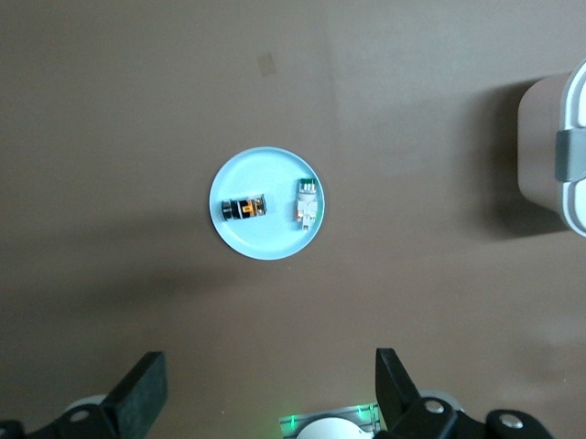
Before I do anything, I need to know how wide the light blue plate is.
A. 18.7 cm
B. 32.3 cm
A
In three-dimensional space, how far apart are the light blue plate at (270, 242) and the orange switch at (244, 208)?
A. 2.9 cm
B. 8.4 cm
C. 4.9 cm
B
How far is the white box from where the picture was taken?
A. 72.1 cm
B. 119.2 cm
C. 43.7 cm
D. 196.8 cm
C
